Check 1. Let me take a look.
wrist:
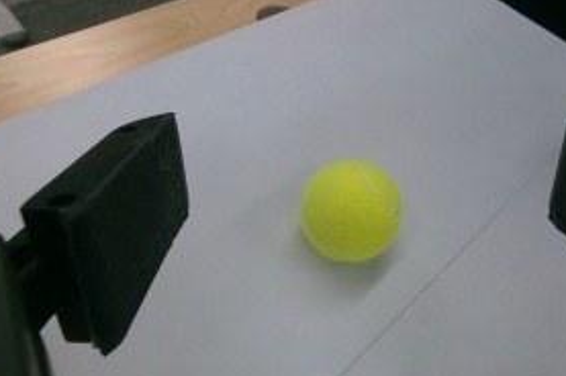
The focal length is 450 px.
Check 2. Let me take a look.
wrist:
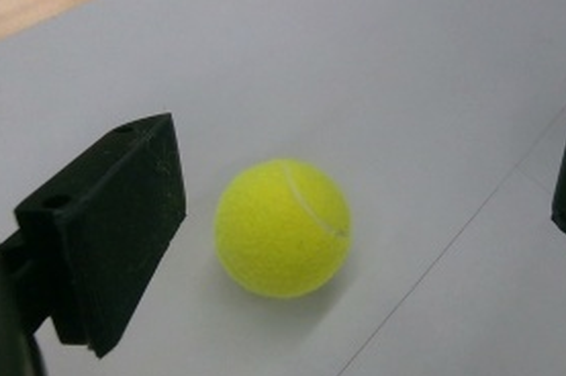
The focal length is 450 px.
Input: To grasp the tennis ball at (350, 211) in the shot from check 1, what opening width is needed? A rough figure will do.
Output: Somewhere near 6 centimetres.
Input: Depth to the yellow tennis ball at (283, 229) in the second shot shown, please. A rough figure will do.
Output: Close to 19 centimetres.
